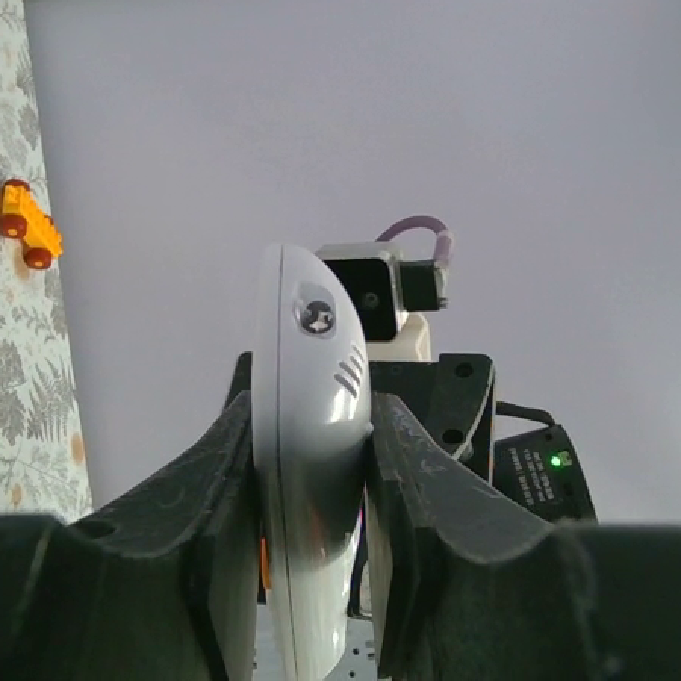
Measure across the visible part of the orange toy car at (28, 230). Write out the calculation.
Real size: about 9.9 cm
Opposite edges: (1, 189), (51, 263)
Size in the image = sqrt((51 - 1)^2 + (263 - 189)^2) = 89 px
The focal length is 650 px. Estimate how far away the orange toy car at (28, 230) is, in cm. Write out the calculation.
Distance = focal length * real size / size in the image = 650 * 9.9 / 89 = 72.3 cm
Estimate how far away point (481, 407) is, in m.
0.241
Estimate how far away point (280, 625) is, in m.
0.124
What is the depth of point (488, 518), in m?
0.079
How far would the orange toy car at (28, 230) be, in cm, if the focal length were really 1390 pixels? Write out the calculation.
Distance = focal length * real size / size in the image = 1390 * 9.9 / 89 = 154.6 cm
